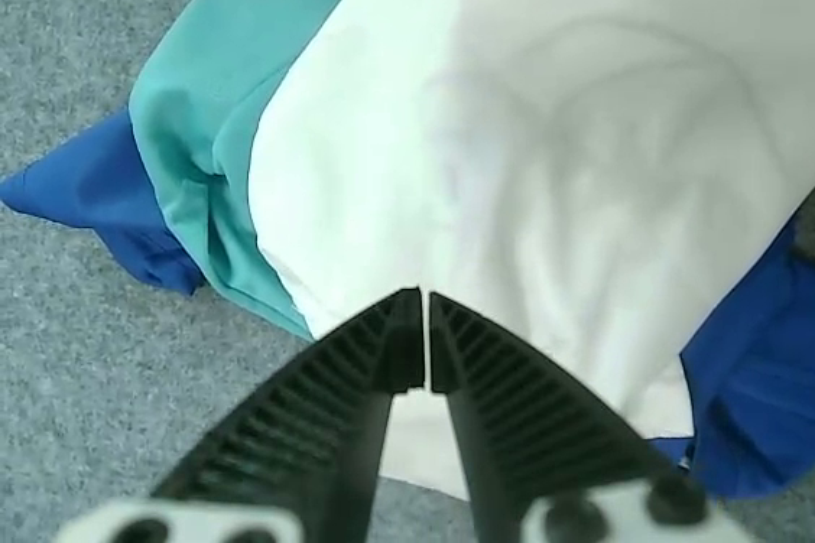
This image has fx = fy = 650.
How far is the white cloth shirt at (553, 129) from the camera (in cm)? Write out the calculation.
True span ≈ 16.7 cm
Endpoints: (310, 44), (791, 213)
Span in pixels = √((791 − 310)² + (213 − 44)²) = 510 px
Distance = focal length × true span / span in pixels = 650 × 16.7 / 510 = 21.3 cm
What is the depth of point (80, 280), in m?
0.311
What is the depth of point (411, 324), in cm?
12.0
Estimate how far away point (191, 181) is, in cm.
24.3
